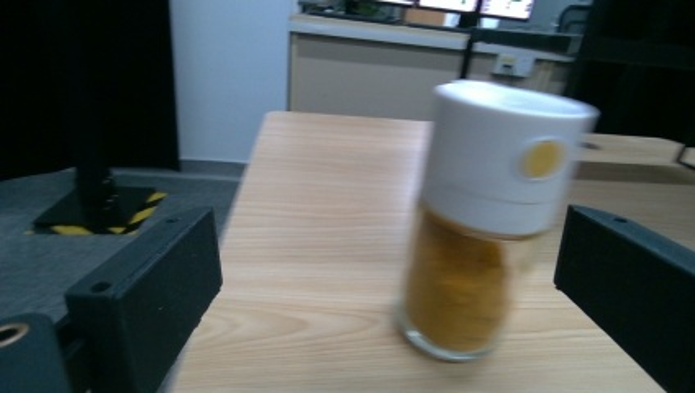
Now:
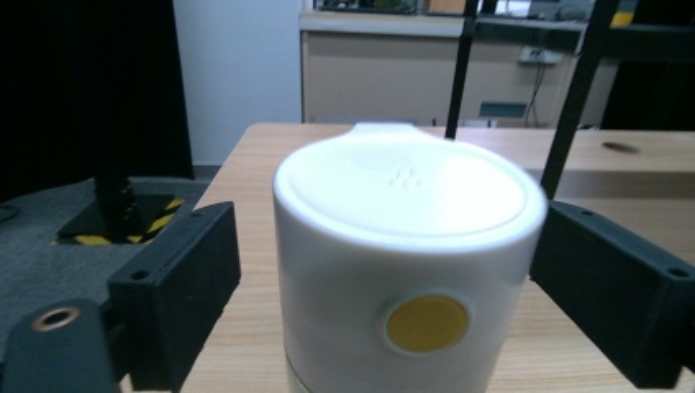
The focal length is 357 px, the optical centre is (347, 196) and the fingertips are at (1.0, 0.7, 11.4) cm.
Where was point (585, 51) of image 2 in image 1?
[582, 52]
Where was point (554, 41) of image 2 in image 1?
[554, 46]
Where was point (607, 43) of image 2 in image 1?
[597, 46]
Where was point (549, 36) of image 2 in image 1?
[550, 42]
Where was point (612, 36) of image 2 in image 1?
[600, 42]
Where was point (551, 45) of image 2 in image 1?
[552, 48]
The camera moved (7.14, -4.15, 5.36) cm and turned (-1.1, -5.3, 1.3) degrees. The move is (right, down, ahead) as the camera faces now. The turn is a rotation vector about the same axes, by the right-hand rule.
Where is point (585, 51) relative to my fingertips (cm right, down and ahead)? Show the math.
Same point in image 1: (582, 52)
Lens distortion: small
Without the rotation = (582, 52) rotated by (1.1, 5.3, -1.3) degrees = (631, 27)
Disparity in x = 631 − 585 = 46 px
Pixels from centre = 631 − 347 = 284 px
Depth = (focal length × move right − pixels from centre × move ahead) / disparity = (357 × 7.14 − 284 × 5.36) / 46 = (2548.98 − 1522.24) / 46 = 1026.74 / 46 = 22.3 cm
Right of the camera ≈ 15.0 cm
Down from the camera ≈ -9.2 cm
Offset = (right, down, depth) − fingertips = (15.0, -9.2, 22.3) − (1.0, 0.7, 11.4) = (14.0, -9.9, 10.9) cm
Between the fingers? no
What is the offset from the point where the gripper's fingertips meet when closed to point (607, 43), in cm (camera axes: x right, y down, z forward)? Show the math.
Same point in image 1: (597, 46)
Lens distortion: small
Without the rotation = (597, 46) rotated by (1.1, 5.3, -1.3) degrees = (648, 20)
Disparity in x = 648 − 607 = 41 px
Pixels from centre = 648 − 347 = 301 px
Depth = (focal length × move right − pixels from centre × move ahead) / disparity = (357 × 7.14 − 301 × 5.36) / 41 = (2548.98 − 1613.36) / 41 = 935.62 / 41 = 22.8 cm
Right of the camera ≈ 16.7 cm
Down from the camera ≈ -10.0 cm
Offset = (right, down, depth) − fingertips = (16.7, -10.0, 22.8) − (1.0, 0.7, 11.4) = (15.7, -10.7, 11.4) cm
Between the fingers? no
